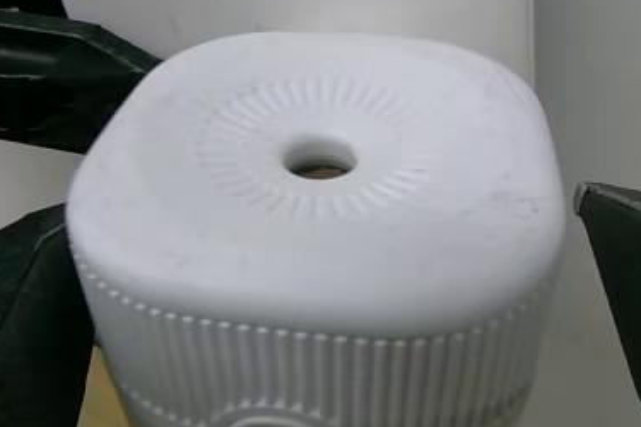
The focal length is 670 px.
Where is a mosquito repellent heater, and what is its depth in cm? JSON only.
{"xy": [318, 304], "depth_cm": 6.3}
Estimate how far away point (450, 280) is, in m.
0.066
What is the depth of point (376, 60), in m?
0.097
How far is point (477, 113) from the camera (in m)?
0.087
